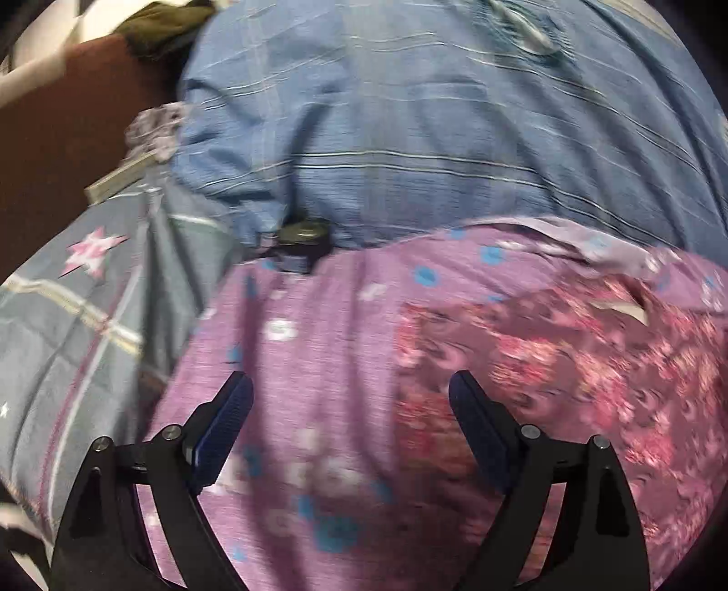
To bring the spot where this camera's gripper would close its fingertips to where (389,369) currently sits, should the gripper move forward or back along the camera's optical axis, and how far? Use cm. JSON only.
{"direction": "forward", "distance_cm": 5.2}

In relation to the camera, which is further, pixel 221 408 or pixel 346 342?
pixel 346 342

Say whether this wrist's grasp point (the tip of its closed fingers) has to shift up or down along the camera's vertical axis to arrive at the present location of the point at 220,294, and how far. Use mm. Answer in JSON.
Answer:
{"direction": "up", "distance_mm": 37}

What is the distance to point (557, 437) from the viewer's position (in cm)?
10.8

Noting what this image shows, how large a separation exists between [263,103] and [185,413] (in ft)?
1.168

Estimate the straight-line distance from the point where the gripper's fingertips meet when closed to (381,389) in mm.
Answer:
52

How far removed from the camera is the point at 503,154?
232 mm

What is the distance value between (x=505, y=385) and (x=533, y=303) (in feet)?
0.289

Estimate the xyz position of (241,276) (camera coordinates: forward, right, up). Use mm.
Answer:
(261, -107, 21)

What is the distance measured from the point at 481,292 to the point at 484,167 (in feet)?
0.441

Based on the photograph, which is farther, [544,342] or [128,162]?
[128,162]

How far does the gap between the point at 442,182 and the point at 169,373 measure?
324mm

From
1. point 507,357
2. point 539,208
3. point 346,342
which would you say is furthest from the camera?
point 539,208

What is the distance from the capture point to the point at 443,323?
0.182m

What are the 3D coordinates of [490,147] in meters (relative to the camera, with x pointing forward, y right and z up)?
(0.233, 0.146, 0.156)

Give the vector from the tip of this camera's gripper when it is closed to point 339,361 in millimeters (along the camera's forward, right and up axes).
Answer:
(54, -7, -8)

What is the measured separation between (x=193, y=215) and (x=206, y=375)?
0.215 m

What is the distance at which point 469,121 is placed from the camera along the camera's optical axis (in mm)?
228

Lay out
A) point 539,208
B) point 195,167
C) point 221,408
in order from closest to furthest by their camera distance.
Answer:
point 221,408 < point 539,208 < point 195,167

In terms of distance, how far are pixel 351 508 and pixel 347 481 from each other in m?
0.015

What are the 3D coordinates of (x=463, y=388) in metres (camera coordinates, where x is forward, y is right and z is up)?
(0.098, 0.044, -0.035)

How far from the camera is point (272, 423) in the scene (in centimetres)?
16.4

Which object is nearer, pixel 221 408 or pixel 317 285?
pixel 221 408

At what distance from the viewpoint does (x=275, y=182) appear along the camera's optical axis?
0.301 m

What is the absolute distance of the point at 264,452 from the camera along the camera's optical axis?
14.7 centimetres

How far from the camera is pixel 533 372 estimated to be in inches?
5.70

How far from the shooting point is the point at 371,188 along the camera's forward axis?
0.292 meters
